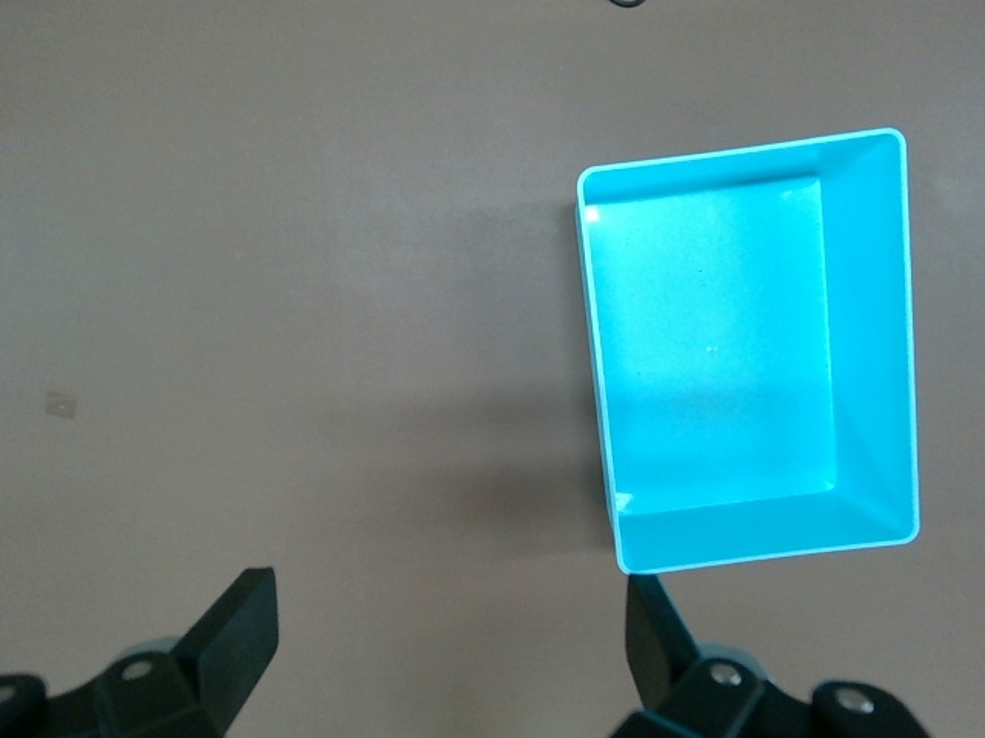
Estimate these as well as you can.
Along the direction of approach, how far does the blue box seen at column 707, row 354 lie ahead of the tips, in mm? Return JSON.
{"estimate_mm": 389}

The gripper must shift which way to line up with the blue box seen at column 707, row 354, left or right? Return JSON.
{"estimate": "right"}

